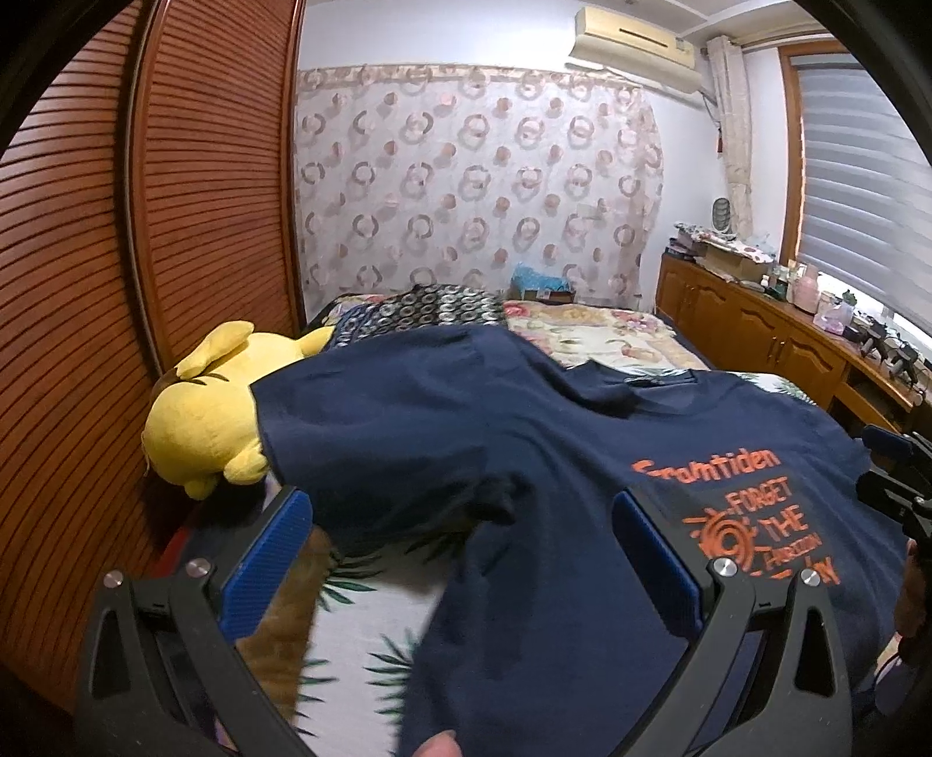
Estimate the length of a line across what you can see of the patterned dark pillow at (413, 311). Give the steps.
Physical size ≈ 20.2 cm
Endpoints: (335, 321), (502, 300)
Size in the image = √((502 - 335)² + (321 - 300)²) = 168 px
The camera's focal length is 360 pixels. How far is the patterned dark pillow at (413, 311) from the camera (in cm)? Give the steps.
Depth = focal length × physical size / size in the image = 360 × 20.2 / 168 = 43.3 cm
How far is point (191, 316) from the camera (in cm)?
59.0
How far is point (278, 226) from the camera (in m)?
0.980
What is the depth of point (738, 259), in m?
1.346
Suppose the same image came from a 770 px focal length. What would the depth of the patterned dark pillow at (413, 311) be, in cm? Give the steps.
Depth = focal length × physical size / size in the image = 770 × 20.2 / 168 = 92.6 cm
